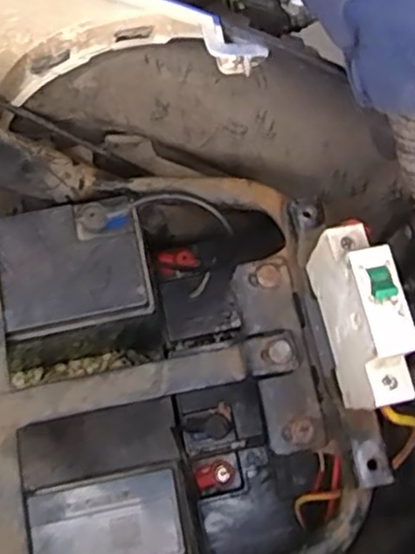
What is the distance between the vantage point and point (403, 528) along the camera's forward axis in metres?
0.37

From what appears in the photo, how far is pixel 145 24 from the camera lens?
33.2 centimetres

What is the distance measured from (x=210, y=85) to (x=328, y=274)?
138 millimetres

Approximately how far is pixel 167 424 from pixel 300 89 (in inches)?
10.48

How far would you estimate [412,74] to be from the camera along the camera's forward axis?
245 mm

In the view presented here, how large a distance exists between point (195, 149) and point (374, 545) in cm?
26.2

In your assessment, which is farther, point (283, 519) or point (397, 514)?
point (283, 519)

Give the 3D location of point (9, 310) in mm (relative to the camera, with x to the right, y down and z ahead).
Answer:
(-114, 19, 398)

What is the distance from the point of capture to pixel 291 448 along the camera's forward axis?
366 millimetres

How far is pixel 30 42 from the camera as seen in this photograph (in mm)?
387

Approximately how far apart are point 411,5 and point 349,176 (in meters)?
0.18

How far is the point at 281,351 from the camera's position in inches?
14.66

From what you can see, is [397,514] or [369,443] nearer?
[369,443]

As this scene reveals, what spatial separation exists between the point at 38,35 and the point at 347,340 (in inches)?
9.46

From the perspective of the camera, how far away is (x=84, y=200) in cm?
42.5

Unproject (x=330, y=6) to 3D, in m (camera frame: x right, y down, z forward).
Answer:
(0.046, -0.101, 0.246)

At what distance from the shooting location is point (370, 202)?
1.319 ft

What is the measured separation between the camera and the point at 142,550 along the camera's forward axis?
370 millimetres

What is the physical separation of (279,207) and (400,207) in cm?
7.0

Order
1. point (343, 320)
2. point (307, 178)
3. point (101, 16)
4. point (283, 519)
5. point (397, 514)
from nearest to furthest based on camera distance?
1. point (343, 320)
2. point (101, 16)
3. point (397, 514)
4. point (307, 178)
5. point (283, 519)

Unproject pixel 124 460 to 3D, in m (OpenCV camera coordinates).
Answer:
(-0.059, 0.129, 0.497)

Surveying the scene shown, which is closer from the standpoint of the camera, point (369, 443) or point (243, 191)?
point (369, 443)

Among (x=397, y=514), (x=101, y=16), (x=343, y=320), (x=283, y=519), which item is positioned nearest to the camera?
(x=343, y=320)
